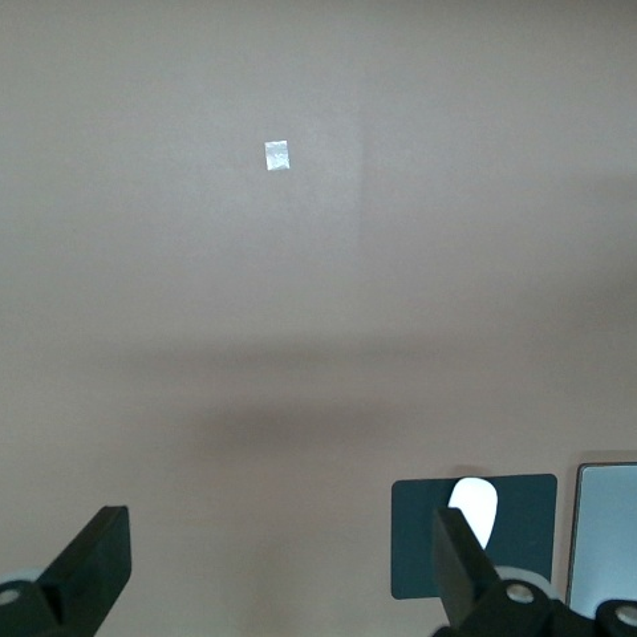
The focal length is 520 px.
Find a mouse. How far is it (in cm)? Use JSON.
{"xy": [473, 504], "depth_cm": 61.9}
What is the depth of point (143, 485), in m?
0.613
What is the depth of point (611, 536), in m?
0.642
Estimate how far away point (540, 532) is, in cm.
64.3
